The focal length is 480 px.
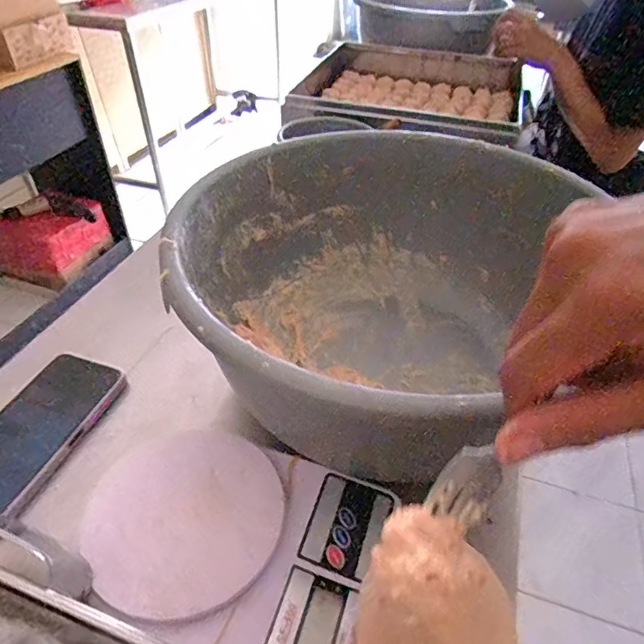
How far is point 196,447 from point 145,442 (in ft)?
0.171

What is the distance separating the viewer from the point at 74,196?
1710mm

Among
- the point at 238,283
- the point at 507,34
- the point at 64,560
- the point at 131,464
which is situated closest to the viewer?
the point at 64,560

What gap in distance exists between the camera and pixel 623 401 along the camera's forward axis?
17.5 cm

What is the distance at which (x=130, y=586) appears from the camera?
303mm

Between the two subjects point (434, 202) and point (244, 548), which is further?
point (434, 202)

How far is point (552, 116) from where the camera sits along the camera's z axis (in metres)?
1.038

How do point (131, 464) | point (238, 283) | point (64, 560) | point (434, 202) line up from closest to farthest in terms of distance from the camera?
point (64, 560) → point (131, 464) → point (238, 283) → point (434, 202)

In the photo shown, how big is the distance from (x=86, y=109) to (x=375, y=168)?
1.468 m

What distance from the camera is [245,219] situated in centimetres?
49.0

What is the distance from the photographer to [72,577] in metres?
0.299

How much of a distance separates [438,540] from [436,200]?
42.9cm

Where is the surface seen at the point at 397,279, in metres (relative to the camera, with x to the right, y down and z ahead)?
(0.091, -0.051, 0.583)

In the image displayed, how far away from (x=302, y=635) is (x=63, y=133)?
1696mm

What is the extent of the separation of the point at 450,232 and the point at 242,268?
0.781 ft

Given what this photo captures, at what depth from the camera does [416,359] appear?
0.502m

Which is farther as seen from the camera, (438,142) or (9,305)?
(9,305)

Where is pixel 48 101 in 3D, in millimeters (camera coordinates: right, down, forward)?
(-827, -670, 1469)

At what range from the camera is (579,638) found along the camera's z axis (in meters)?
1.044

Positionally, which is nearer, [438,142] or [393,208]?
[438,142]

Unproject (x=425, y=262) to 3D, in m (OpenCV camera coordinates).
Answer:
(0.123, -0.070, 0.575)

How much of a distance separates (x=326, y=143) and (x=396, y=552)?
0.428 meters

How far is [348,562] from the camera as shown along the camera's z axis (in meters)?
0.336
